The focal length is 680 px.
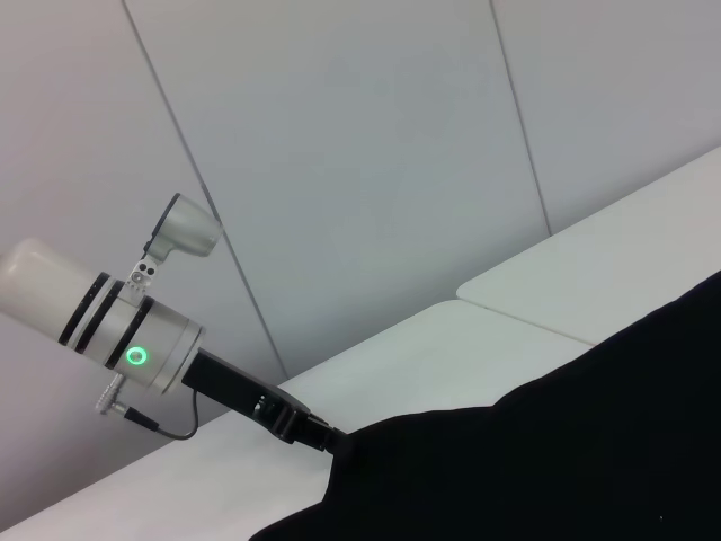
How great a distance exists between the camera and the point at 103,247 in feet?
2.356

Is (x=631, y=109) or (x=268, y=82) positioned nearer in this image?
(x=268, y=82)

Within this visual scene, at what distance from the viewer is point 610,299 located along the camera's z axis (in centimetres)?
66.0

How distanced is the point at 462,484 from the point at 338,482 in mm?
104

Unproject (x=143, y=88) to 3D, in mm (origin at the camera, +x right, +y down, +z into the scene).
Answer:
(-225, -185, 693)

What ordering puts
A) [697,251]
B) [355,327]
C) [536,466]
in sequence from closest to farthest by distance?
[536,466], [697,251], [355,327]

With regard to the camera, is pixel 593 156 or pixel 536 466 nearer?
pixel 536 466

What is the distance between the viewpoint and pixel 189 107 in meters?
0.713

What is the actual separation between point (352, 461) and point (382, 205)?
1.159 ft

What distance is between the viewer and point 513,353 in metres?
0.629

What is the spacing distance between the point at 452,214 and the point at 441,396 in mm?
306

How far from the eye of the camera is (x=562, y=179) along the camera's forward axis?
2.915ft

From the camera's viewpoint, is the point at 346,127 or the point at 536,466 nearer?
the point at 536,466

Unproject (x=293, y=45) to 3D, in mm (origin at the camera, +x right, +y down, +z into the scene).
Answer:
(-79, -242, 732)

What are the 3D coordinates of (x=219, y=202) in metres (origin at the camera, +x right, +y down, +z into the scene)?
(-0.162, -0.077, 0.748)

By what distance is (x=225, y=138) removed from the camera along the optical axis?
73.3 centimetres

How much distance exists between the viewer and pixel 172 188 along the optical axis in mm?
728

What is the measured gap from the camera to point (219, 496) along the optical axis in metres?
0.575

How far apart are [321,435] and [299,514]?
0.061m

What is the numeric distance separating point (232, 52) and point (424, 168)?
25.5cm

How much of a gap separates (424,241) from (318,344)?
18.1cm

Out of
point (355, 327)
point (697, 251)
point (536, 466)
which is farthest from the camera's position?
point (355, 327)

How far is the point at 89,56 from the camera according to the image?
0.669m
